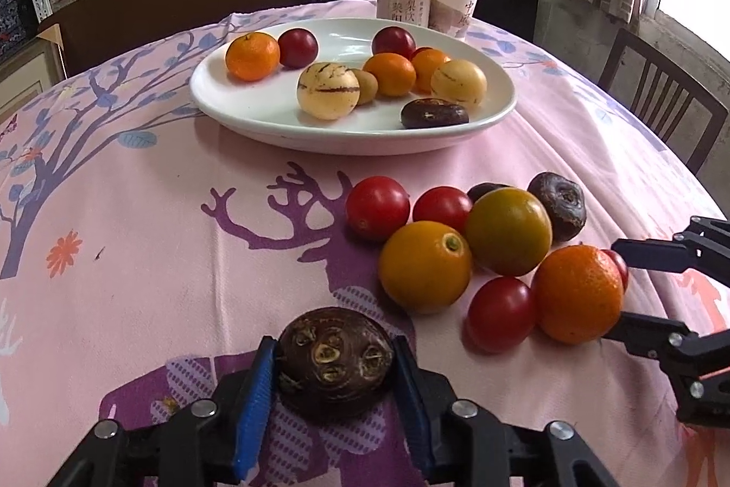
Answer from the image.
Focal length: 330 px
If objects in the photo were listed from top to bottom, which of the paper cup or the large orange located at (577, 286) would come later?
the large orange
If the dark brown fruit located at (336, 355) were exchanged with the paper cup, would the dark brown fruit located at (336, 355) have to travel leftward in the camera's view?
no
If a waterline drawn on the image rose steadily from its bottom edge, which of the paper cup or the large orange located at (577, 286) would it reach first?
the large orange
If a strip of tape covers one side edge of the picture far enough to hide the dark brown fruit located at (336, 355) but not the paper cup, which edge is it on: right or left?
left
